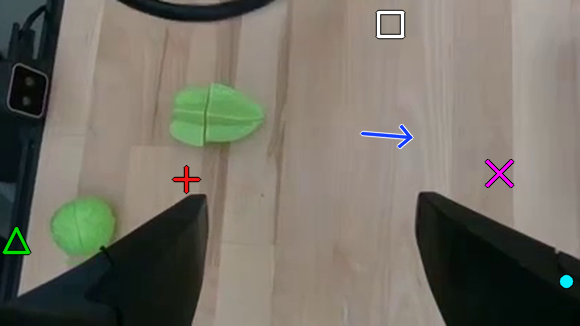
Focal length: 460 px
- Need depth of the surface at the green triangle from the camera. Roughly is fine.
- Along the camera's viewing axis, the surface at the green triangle is 16 inches out.
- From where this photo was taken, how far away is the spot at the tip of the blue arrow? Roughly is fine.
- Seen from the camera, the spot at the tip of the blue arrow lies at a depth of 15 inches.
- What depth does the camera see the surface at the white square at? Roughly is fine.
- Seen from the camera, the surface at the white square lies at a depth of 16 inches.
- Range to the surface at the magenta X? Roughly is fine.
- The distance between the lens and the surface at the magenta X is 15 inches.
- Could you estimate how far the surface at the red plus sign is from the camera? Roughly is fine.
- The surface at the red plus sign is at a depth of 16 inches.
